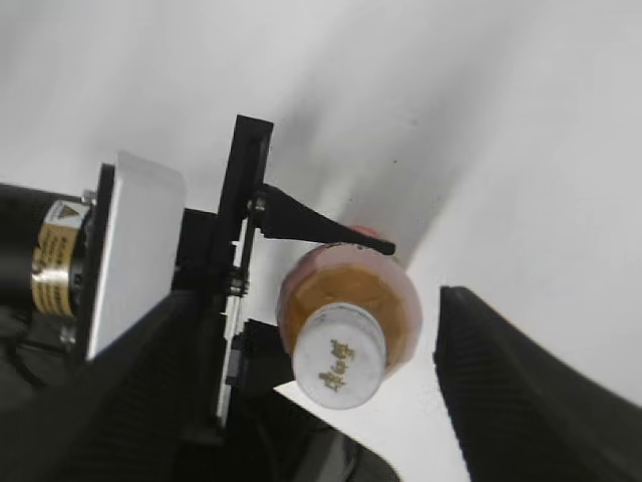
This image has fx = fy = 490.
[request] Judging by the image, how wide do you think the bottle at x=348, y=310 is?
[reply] 6.0 cm
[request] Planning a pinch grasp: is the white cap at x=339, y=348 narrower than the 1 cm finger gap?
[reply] no
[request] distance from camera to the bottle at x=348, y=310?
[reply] 16.5 cm
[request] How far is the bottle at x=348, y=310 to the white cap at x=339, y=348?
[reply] 1.4 cm
